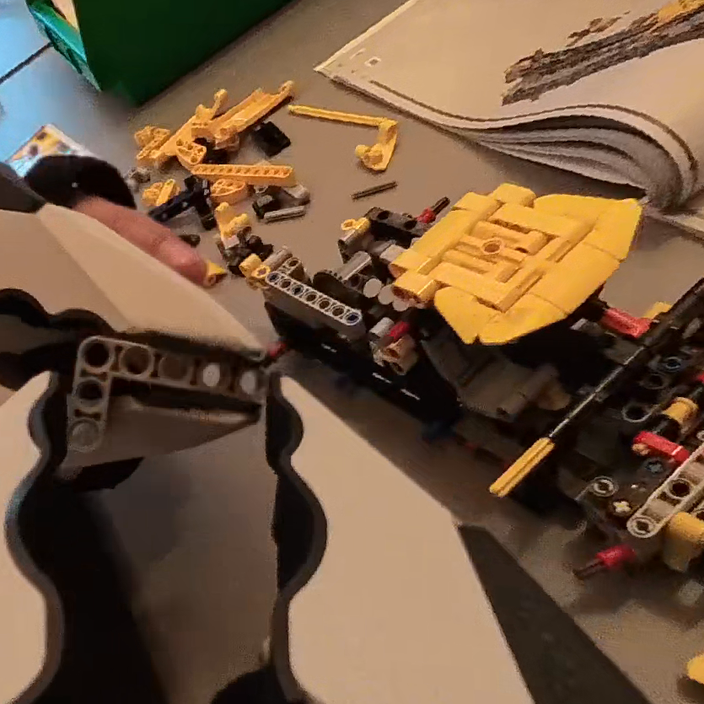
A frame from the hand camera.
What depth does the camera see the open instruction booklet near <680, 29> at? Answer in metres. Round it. 0.36m
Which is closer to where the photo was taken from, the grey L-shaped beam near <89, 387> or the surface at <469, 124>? The grey L-shaped beam near <89, 387>
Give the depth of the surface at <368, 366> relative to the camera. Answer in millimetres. 292mm
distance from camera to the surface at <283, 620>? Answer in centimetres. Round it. 8cm
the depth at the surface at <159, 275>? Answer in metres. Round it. 0.14m
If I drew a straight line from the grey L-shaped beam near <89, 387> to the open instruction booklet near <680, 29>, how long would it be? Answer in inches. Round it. 13in
